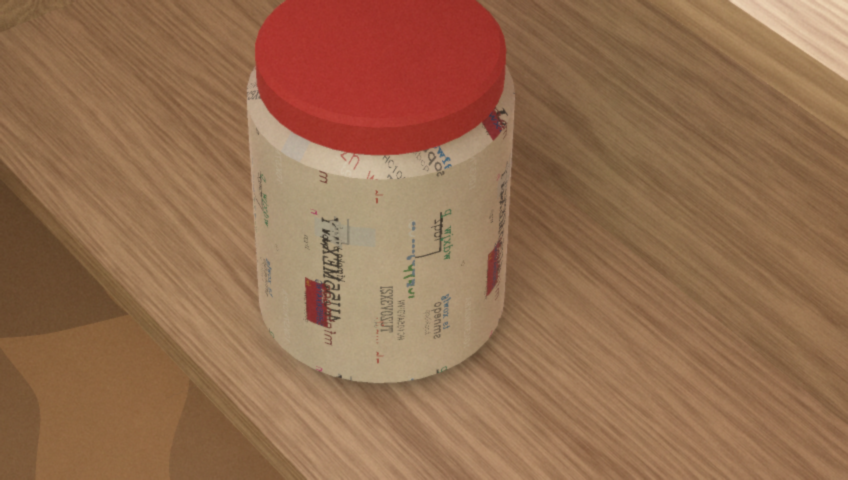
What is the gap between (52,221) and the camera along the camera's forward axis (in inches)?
30.20

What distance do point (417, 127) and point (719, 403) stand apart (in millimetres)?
155

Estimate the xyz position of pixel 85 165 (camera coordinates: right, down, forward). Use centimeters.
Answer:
(-13.0, -2.9, 78.3)

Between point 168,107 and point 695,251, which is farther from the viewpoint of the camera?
point 168,107

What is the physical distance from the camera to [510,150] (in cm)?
66.7

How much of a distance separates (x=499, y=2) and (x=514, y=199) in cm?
7.5

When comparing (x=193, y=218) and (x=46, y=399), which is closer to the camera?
(x=46, y=399)

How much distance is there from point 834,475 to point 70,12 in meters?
0.378

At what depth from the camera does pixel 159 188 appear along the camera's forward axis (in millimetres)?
774

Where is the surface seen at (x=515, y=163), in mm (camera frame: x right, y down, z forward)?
(35, -29, 787)

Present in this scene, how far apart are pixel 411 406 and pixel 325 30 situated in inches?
5.23

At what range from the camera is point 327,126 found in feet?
2.051

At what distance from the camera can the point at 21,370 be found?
0.721 metres

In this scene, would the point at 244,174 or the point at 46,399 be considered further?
the point at 244,174

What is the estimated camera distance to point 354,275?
660 millimetres

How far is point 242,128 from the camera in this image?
2.626 ft

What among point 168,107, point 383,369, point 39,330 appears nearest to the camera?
point 383,369

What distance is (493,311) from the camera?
704 millimetres

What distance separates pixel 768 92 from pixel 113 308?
0.252 m

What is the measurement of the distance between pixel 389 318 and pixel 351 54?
90mm

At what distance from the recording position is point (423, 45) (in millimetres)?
648

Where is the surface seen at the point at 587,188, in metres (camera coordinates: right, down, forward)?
(0.061, -0.019, 0.758)

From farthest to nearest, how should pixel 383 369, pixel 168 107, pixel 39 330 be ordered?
pixel 168 107, pixel 39 330, pixel 383 369
